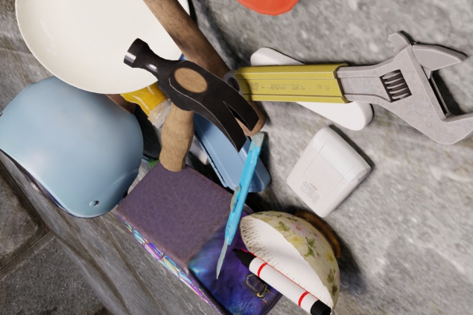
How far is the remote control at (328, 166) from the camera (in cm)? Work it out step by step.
Opposite edges: (351, 145), (299, 199)
True size across the line of sight ≈ 7.4 cm
Size in the image = sqrt((351 - 299)^2 + (199 - 145)^2) = 75 px
Focal length ≈ 680 px
Depth = focal length * true size / size in the image = 680 * 7.4 / 75 = 67.1 cm
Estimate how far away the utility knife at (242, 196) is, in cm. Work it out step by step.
Opposite edges: (259, 132), (216, 277)
True size across the line of sight ≈ 17.5 cm
Size in the image = sqrt((259 - 216)^2 + (277 - 132)^2) = 151 px
Depth = focal length * true size / size in the image = 680 * 17.5 / 151 = 78.8 cm
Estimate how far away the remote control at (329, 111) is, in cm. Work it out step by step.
Opposite edges: (252, 54), (368, 125)
True size across the line of sight ≈ 12.2 cm
Size in the image = sqrt((368 - 252)^2 + (125 - 54)^2) = 136 px
Depth = focal length * true size / size in the image = 680 * 12.2 / 136 = 61.0 cm
